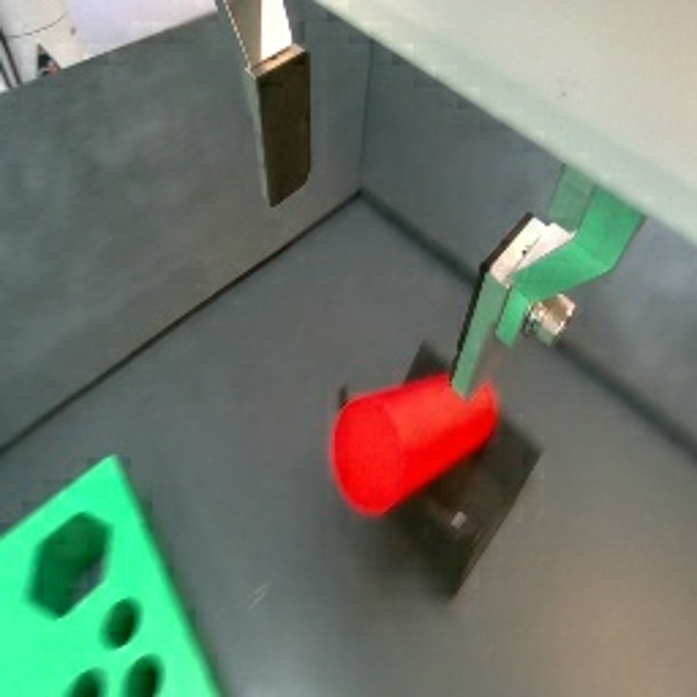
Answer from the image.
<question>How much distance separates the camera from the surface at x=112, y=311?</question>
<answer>approx. 42 cm</answer>
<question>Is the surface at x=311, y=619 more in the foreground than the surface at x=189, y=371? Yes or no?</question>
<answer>yes</answer>
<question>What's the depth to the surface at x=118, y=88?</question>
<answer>approx. 42 cm</answer>
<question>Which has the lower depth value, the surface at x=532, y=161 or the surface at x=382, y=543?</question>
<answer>the surface at x=382, y=543</answer>
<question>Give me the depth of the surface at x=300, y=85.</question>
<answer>approx. 15 cm</answer>
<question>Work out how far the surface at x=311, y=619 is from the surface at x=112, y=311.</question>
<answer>approx. 29 cm</answer>
